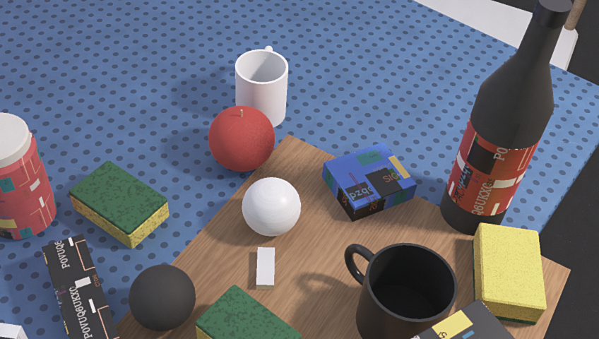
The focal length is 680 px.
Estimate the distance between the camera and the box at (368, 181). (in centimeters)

81 cm.

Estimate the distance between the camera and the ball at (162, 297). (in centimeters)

65 cm.

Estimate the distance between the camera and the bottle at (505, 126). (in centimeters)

67 cm.

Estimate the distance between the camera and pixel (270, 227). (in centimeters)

74 cm.

